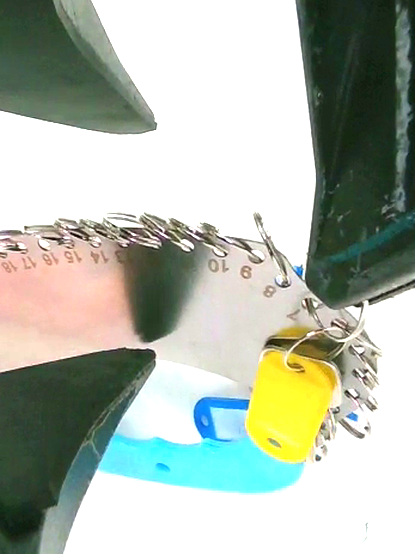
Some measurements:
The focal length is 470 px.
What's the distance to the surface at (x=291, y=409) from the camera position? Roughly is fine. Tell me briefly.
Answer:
Estimated at 138 mm.
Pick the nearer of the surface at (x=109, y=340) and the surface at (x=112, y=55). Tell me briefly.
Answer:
Looks like the surface at (x=112, y=55).
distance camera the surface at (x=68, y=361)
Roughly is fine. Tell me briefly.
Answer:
134 mm from the camera.
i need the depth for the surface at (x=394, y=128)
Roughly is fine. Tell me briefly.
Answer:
It's roughly 77 mm from the lens.
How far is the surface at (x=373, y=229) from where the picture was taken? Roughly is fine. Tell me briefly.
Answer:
It's roughly 86 mm from the lens.
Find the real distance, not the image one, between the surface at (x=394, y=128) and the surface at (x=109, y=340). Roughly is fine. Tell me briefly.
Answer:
120 mm
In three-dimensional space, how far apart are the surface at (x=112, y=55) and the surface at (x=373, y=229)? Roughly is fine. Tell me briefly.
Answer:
They're about 67 mm apart.
